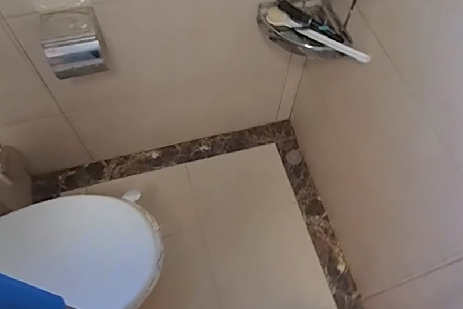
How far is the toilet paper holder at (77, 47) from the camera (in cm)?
93.3
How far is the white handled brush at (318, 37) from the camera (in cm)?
104.0
